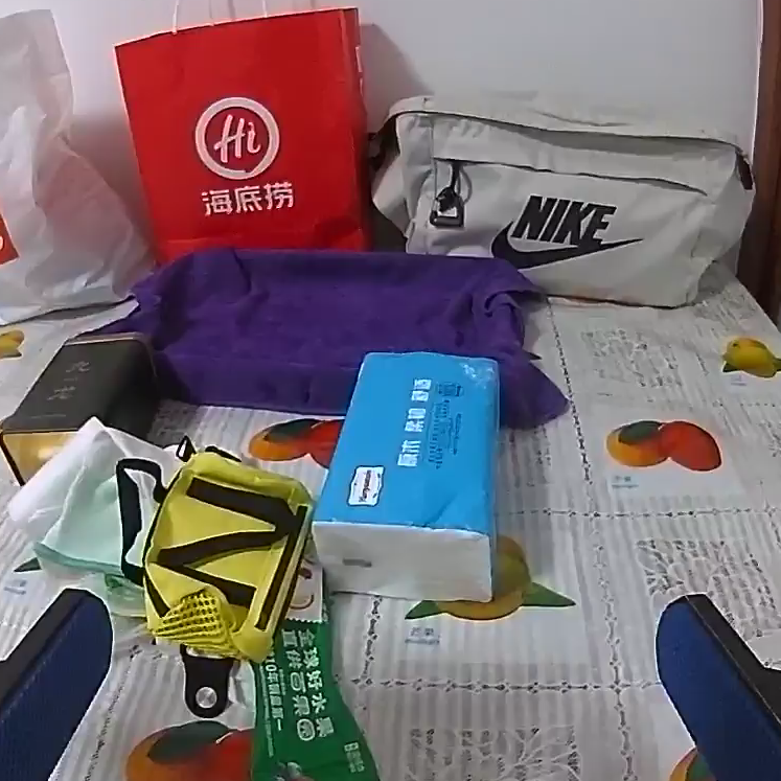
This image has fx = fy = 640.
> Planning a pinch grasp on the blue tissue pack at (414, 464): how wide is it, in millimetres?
About 88 mm, judging by the image.
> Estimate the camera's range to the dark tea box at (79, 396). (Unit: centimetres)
The dark tea box at (79, 396) sits about 39.9 cm away.
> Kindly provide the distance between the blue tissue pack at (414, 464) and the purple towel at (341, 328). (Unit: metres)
roughly 0.260 m
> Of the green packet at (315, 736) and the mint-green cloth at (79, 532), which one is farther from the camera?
I think the mint-green cloth.
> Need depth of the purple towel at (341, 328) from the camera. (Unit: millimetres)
The camera is 568 mm from the purple towel at (341, 328).
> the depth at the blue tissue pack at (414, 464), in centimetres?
Looks like 33.4 cm.
